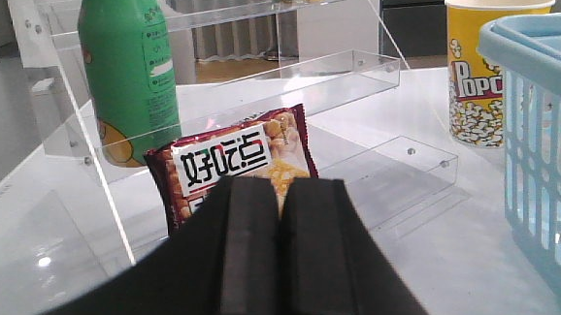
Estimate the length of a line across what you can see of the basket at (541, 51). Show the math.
Real span ≈ 20.9 cm
Edges: (535, 15), (535, 266)
Apparent span = 266 − 15 = 251 px
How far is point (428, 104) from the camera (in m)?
0.755
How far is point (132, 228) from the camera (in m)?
0.480
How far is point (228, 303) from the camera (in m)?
0.073
